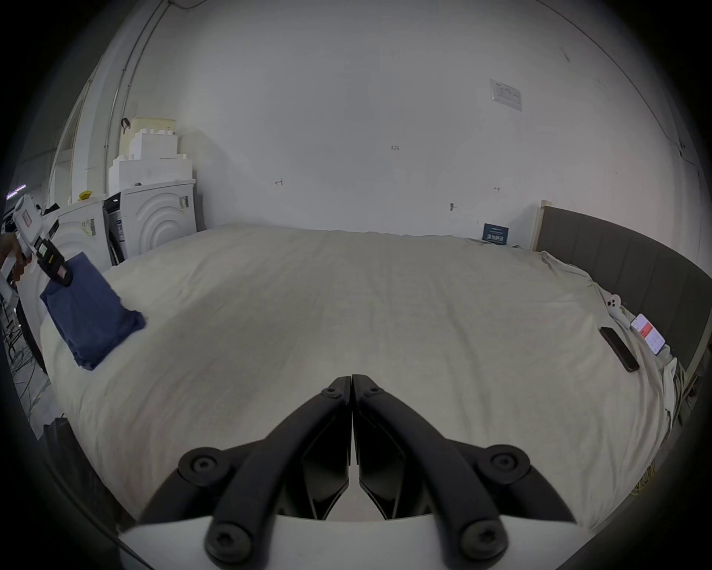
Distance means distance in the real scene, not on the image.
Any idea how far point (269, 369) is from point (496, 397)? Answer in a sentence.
Point (269, 369) and point (496, 397) sit about 0.282 m from each other.
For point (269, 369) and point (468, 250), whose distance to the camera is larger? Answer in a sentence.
Checking point (269, 369) against point (468, 250), the farther from the camera turns out to be point (468, 250).
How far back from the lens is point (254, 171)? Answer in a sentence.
From the lens, point (254, 171) is about 1.039 m away.
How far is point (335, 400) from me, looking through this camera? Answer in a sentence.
Looking through the camera, point (335, 400) is about 0.075 m away.
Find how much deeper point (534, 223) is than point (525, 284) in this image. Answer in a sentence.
The depth gap between point (525, 284) and the farther point (534, 223) is 0.485 m.
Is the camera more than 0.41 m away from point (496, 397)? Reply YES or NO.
NO.
